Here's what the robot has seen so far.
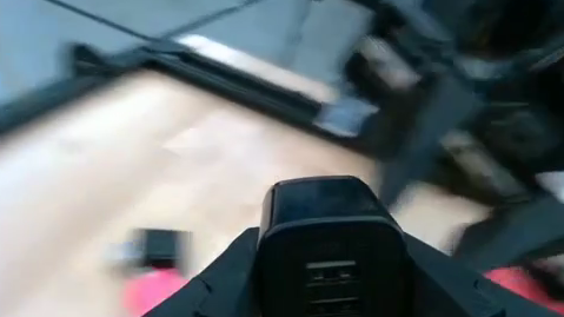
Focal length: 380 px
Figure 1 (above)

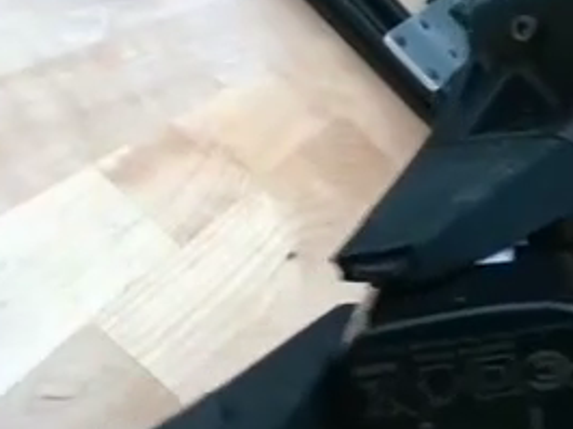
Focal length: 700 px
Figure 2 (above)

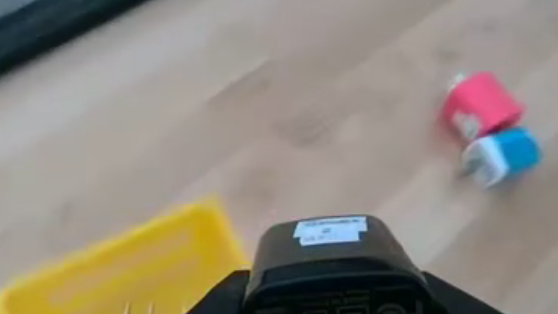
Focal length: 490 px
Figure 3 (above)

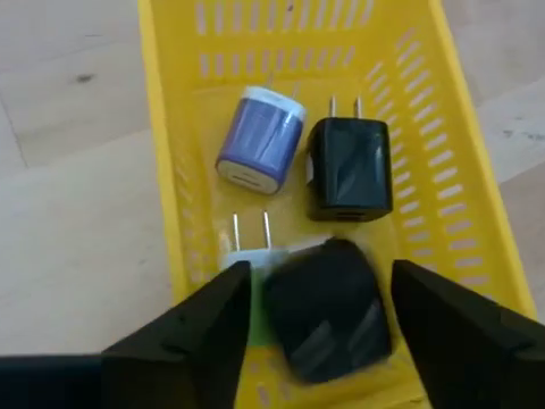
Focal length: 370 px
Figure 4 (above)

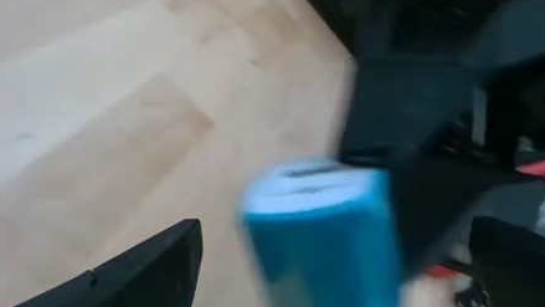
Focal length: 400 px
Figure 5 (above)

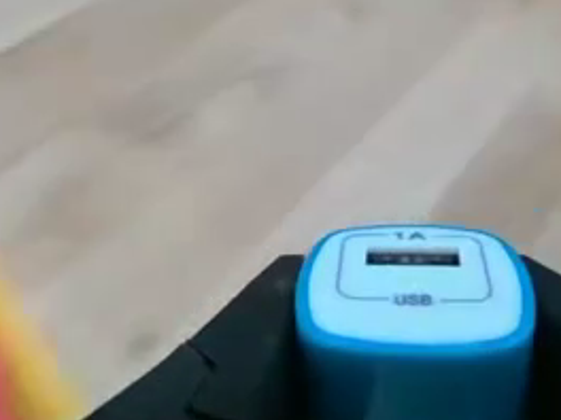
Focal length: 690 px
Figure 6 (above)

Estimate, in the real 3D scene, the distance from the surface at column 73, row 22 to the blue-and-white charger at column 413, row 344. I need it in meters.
0.287 metres
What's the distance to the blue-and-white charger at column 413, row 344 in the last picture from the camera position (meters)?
0.074 metres
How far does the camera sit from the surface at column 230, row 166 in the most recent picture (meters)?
0.302 metres
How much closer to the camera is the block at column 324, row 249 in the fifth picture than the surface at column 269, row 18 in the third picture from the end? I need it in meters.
0.078 metres
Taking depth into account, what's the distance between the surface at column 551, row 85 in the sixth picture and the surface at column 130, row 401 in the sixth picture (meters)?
0.358 metres
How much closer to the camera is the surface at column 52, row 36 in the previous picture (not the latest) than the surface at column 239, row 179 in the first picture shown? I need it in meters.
0.206 metres
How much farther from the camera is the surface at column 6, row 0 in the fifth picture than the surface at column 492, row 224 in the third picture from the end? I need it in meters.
0.090 metres
